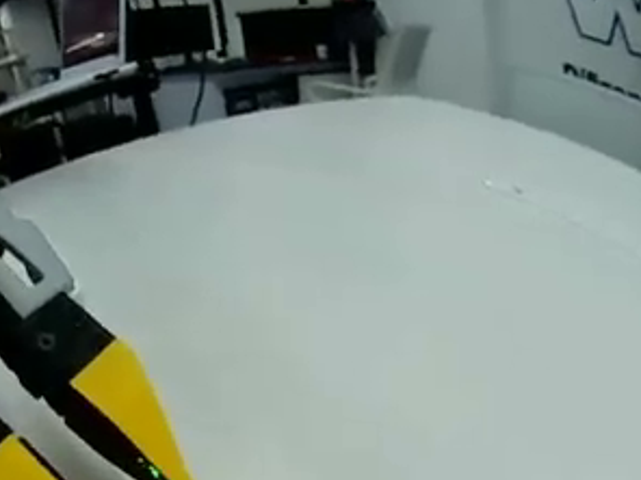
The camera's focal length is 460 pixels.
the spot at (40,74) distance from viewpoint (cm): 449.0
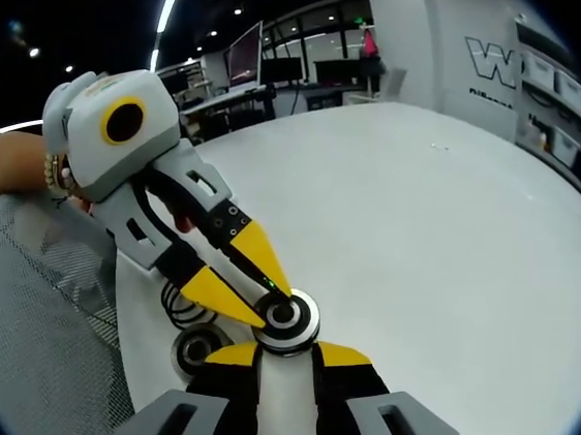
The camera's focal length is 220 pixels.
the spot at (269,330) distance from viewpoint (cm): 11.1
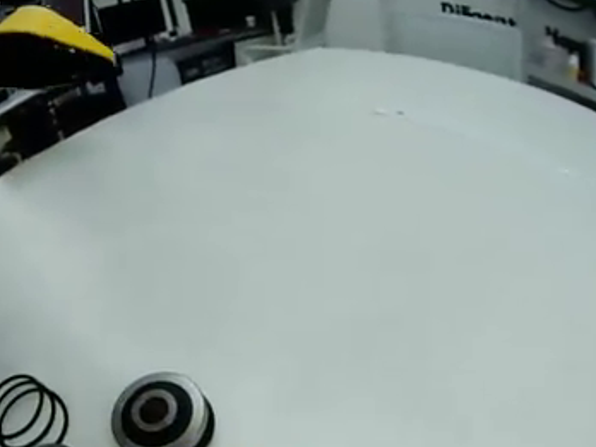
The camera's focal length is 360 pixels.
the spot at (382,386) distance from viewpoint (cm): 15.3
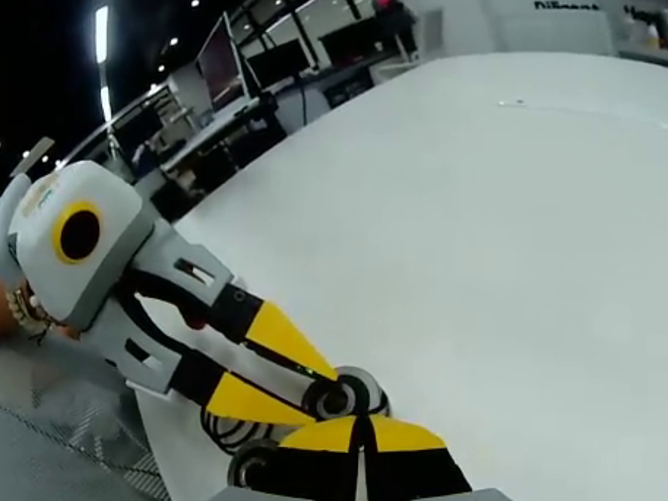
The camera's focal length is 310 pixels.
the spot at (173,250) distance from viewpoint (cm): 14.8
